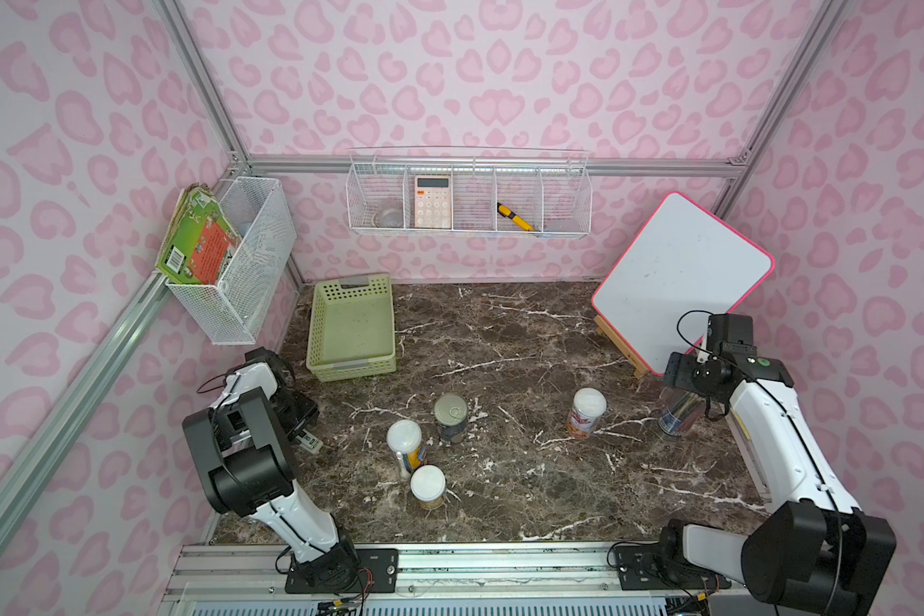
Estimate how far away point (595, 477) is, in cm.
86.0
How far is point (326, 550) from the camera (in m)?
0.63
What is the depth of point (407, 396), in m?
0.99
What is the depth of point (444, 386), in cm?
100.4
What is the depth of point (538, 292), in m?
1.21
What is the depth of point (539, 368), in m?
1.03
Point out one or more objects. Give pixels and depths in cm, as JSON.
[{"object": "short orange can white lid", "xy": [428, 481], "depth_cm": 78.7}]
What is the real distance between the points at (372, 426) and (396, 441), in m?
0.18
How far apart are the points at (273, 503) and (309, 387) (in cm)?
51.9
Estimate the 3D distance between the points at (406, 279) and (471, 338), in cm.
31.7
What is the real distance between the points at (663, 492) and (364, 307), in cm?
87.7
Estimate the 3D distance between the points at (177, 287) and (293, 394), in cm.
30.2
